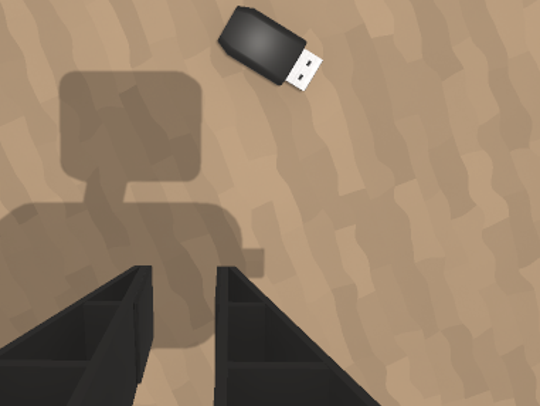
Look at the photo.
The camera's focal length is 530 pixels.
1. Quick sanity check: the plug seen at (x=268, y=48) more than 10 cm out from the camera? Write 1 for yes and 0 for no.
1
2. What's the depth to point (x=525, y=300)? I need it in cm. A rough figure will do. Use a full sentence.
The distance from the camera to point (x=525, y=300) comes out to 24 cm.
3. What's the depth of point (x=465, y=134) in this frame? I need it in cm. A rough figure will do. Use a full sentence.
Point (x=465, y=134) has a depth from the camera of 23 cm.
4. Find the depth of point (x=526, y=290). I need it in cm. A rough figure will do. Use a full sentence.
In camera coordinates, point (x=526, y=290) has a depth of 24 cm.
